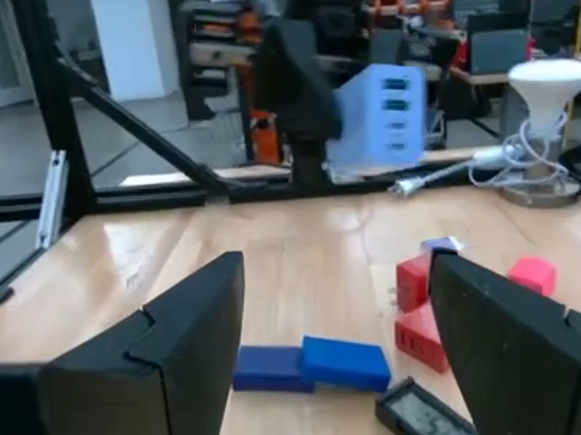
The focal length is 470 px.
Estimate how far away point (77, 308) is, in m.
0.478
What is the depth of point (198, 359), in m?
0.071
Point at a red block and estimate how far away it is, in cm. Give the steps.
Location: (534, 272)
Opposite edges: (515, 265), (556, 283)
Size in pixels = √((556 - 515)² + (283 - 265)²) = 45 px
True size ≈ 3.6 cm
Distance = focal length × true size / size in pixels = 470 × 3.6 / 45 = 37.6 cm
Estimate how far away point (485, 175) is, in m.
0.675
